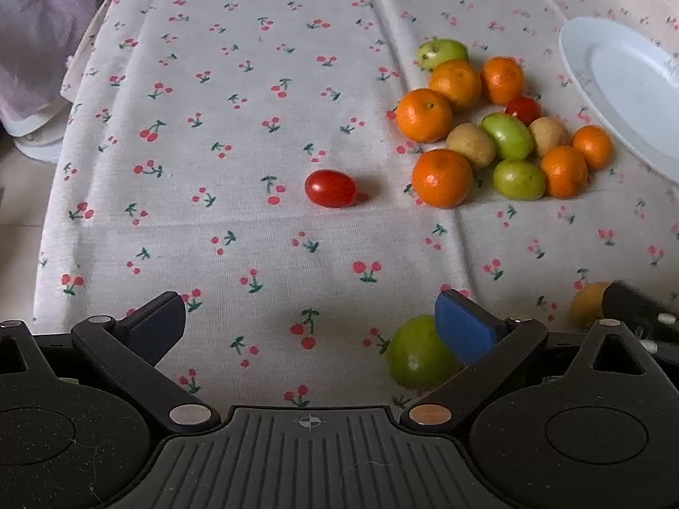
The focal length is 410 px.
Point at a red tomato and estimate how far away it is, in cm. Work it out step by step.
Pixel: (327, 187)
Edge pixels: (304, 189), (356, 189)
Span in the image = 356 - 304 = 52 px
Physical span ~ 2.6 cm
Distance from the camera = focal length * physical span / span in the image = 410 * 2.6 / 52 = 20.5 cm
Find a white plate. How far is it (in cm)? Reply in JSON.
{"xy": [640, 93], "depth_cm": 26.6}
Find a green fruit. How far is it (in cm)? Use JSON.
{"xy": [509, 133], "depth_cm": 21.4}
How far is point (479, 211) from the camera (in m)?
0.210
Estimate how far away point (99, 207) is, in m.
0.211
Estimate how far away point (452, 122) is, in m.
0.244
